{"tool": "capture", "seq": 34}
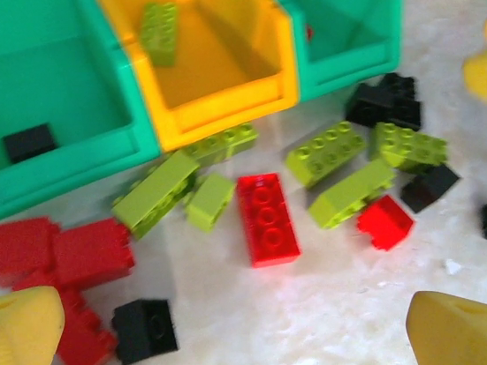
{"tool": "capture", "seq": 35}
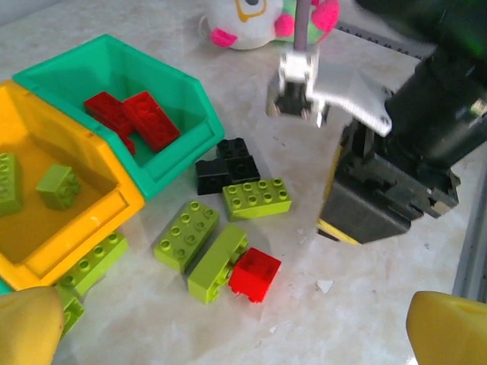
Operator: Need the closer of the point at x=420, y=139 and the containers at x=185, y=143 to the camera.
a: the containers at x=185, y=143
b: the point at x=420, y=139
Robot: b
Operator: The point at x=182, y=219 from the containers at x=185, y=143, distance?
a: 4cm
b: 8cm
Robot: b
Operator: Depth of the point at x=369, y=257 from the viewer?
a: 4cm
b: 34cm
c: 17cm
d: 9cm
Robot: b
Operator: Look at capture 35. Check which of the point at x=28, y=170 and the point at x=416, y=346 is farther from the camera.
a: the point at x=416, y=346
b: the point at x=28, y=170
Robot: b
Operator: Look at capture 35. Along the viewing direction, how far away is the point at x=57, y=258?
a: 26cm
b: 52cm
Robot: a
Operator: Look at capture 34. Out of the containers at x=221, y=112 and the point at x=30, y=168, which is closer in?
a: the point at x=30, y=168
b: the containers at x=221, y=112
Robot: a
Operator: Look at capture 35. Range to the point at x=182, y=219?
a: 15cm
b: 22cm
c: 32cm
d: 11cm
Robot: c
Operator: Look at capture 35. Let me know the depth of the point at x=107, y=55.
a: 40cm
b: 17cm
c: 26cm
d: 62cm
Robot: a
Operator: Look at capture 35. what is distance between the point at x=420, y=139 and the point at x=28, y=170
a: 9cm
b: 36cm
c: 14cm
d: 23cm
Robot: b
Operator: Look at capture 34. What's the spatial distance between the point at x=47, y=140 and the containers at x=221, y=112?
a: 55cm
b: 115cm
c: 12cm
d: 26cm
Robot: c
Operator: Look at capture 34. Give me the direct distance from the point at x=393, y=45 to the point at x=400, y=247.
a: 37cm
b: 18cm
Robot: b
